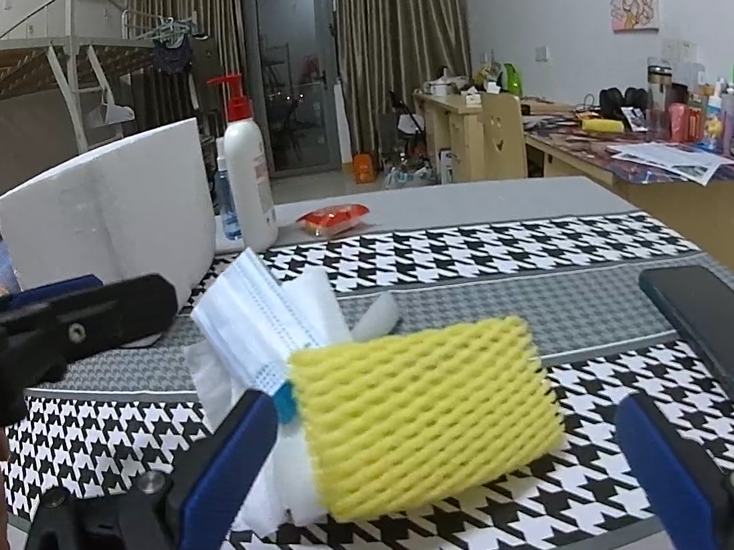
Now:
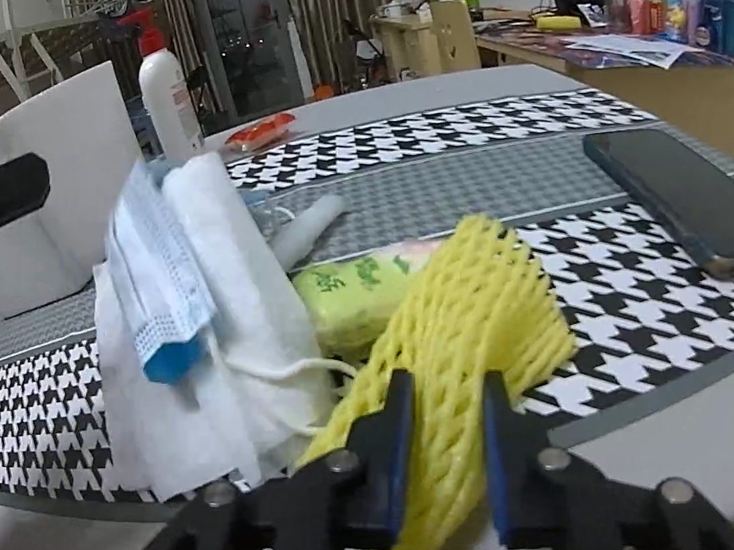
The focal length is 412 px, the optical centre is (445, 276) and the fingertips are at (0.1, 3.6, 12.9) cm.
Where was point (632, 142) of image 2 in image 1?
[681, 280]
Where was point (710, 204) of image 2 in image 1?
out of view
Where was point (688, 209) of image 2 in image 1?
[723, 348]
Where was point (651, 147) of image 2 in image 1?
[696, 285]
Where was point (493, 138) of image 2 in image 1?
[559, 264]
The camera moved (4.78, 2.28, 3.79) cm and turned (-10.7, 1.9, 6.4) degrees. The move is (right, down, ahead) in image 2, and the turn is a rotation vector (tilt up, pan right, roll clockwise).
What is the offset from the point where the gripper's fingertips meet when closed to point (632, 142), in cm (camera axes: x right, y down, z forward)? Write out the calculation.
Match in image 1: (681, 280)
Lens distortion: too large to triangulate
Depth by eye ≈ 26.8 cm
Right of the camera ≈ 13.7 cm
Down from the camera ≈ -9.8 cm
From the fingertips = (right, down, depth) - fingertips = (13.7, -9.8, 26.8) - (0.1, 3.6, 12.9) = (13.6, -13.4, 13.9) cm
Between the fingers? no
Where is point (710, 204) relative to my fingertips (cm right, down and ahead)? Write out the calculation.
Match in image 1: out of view, so can't triangulate
Depth by eye ≈ 19.9 cm
Right of the camera ≈ 15.3 cm
Down from the camera ≈ -4.2 cm
From the fingertips = (right, down, depth) - fingertips = (15.3, -4.2, 19.9) - (0.1, 3.6, 12.9) = (15.2, -7.8, 7.0) cm
Between the fingers? no
